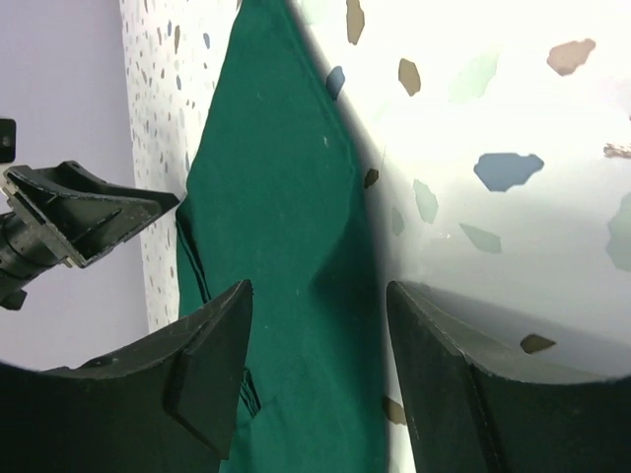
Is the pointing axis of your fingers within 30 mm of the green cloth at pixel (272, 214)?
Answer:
No.
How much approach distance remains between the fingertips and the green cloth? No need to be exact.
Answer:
About 73 mm.
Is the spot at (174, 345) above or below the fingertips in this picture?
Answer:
Below.
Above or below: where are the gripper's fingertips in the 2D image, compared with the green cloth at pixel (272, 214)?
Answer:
Below.
